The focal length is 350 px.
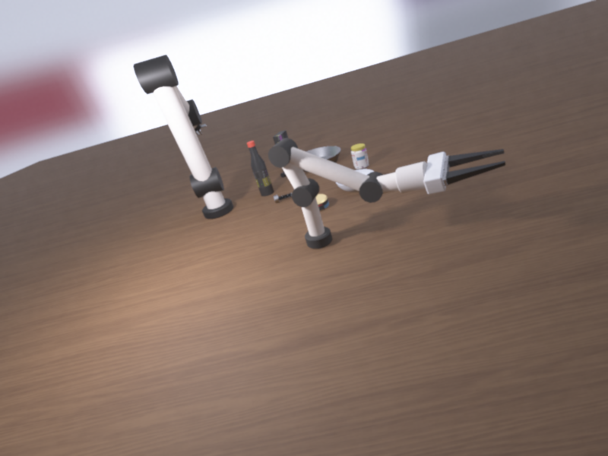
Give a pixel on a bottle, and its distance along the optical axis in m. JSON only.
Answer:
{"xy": [260, 171], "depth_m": 1.448}

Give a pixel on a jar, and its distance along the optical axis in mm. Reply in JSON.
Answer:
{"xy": [359, 156], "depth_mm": 1452}

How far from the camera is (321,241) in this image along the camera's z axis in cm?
98.8

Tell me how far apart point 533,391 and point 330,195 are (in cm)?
92.0

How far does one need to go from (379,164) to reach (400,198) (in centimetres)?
37.1

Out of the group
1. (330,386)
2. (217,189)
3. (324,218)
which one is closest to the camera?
(330,386)

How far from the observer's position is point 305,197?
0.93 meters

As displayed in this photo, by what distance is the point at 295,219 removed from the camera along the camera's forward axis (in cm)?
122.0

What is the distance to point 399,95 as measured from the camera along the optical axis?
268.7cm

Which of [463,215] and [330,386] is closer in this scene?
[330,386]

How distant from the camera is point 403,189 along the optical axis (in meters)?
0.84

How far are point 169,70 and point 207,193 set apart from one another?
0.47 meters

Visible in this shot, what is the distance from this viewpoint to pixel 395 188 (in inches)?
33.58

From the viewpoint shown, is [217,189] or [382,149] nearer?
[217,189]

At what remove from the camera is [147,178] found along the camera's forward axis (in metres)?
2.45

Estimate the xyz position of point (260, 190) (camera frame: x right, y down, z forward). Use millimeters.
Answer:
(-186, -160, 1496)

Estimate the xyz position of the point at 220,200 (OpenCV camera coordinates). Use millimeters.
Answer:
(-340, -113, 1432)

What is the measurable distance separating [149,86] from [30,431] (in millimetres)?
957

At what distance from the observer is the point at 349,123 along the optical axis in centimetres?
229.6
